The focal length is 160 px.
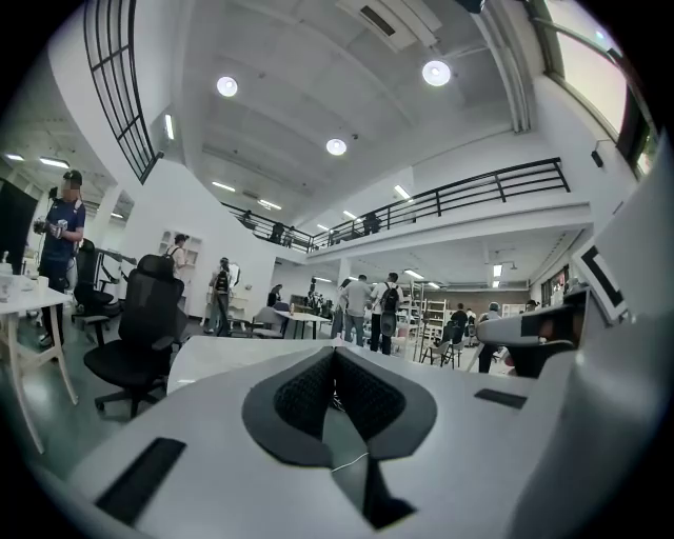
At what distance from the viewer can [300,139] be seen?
3963mm

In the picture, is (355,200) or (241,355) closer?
(241,355)

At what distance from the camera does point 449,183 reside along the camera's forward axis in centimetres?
255.7

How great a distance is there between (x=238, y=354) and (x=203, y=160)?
298.91 inches

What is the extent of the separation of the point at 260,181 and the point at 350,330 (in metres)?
6.538

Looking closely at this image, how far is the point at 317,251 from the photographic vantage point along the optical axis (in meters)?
5.259

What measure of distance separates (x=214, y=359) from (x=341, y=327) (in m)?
3.200

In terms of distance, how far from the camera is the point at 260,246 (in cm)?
372.7

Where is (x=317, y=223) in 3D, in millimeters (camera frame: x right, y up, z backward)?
(-745, 2210, -7253)

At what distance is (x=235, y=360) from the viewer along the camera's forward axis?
59.7 centimetres

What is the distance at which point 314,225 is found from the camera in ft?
24.142

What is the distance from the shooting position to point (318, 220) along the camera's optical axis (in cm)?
705.7

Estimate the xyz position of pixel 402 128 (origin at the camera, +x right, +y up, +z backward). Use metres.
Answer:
(1.811, 3.707, -3.126)

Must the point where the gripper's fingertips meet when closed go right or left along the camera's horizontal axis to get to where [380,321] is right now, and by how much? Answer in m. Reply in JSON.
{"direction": "right", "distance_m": 0.819}

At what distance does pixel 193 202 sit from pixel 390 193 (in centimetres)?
566.5

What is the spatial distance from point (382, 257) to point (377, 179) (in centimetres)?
228.4

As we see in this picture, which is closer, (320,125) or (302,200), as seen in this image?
(320,125)

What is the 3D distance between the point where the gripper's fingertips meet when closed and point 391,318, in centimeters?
270.5

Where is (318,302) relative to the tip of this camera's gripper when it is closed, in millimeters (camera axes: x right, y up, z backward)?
(-572, -1167, -5832)

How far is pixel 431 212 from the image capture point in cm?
272.8

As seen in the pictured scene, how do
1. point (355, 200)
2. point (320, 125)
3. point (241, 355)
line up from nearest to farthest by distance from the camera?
1. point (241, 355)
2. point (320, 125)
3. point (355, 200)

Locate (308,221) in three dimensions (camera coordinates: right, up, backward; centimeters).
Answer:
(-110.2, 214.0, -668.6)

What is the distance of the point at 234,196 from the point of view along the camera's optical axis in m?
6.075

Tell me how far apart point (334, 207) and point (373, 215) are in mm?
2419

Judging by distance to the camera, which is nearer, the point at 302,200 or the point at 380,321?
the point at 380,321

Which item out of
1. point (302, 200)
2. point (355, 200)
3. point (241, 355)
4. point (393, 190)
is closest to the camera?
point (241, 355)

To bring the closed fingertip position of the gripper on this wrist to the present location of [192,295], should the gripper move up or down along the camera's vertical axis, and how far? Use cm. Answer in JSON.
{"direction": "down", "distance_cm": 46.2}
